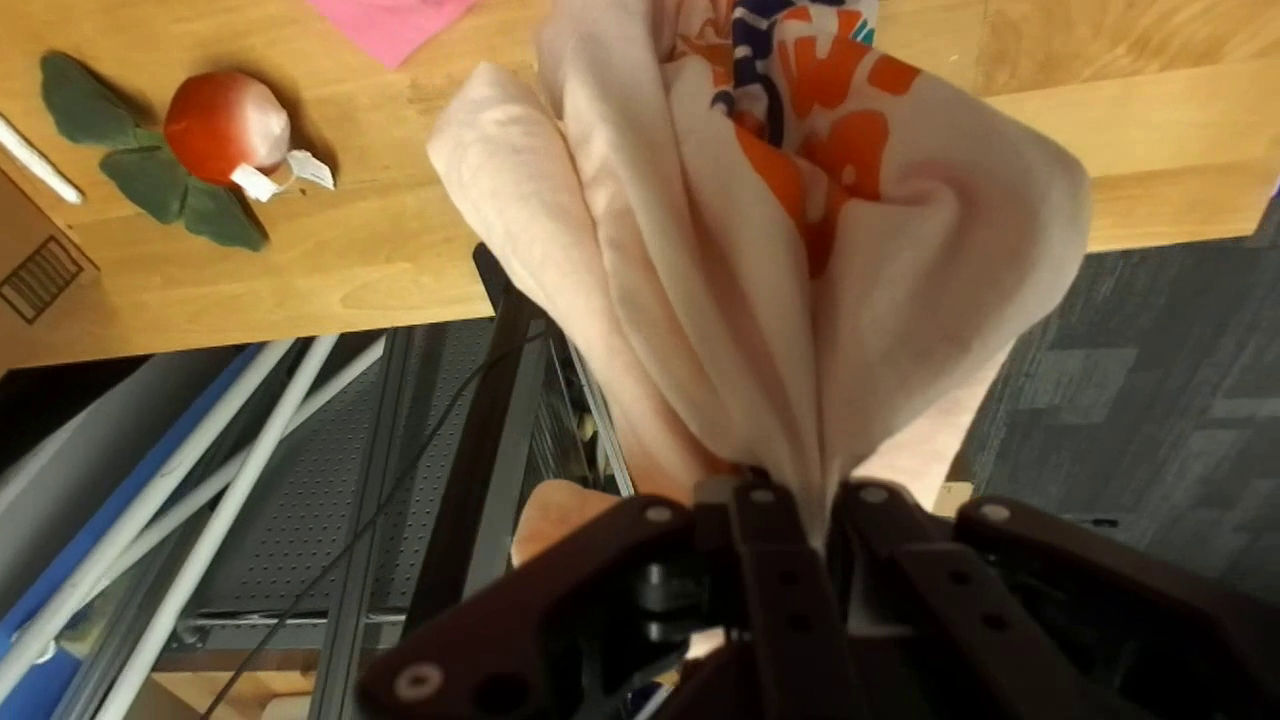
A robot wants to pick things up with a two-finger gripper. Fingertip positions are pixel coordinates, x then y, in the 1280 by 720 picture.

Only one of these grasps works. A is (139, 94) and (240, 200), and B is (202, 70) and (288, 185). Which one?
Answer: B

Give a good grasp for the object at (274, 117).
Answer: [[165, 85], [296, 154]]

